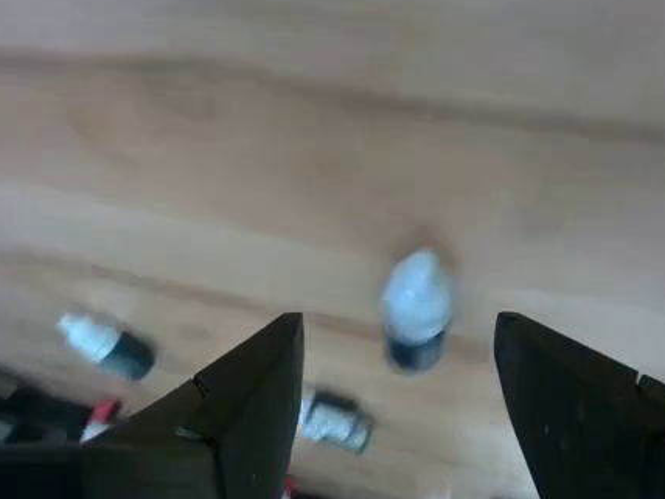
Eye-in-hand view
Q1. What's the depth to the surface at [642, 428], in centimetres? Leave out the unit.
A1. 6.2

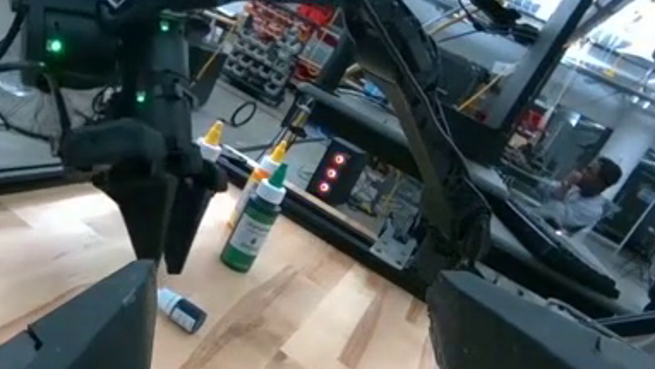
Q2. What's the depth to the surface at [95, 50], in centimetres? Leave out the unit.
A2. 39.9

